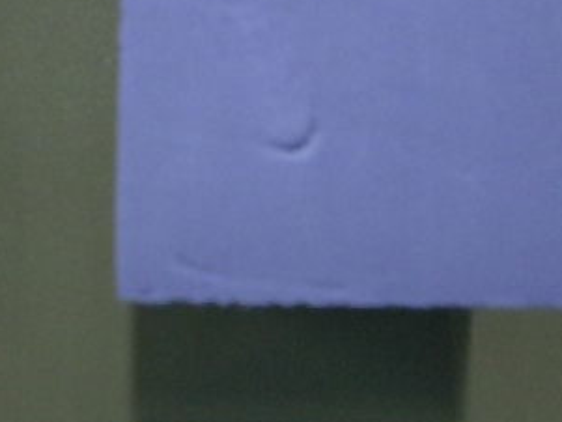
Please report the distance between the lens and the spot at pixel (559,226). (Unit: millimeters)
107 mm
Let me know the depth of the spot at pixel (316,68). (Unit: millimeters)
104 mm
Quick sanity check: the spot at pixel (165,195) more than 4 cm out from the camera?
yes
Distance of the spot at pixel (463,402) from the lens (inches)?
6.8 in
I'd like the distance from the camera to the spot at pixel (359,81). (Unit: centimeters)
10.5 cm
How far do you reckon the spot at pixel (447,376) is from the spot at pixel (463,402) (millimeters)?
6 mm
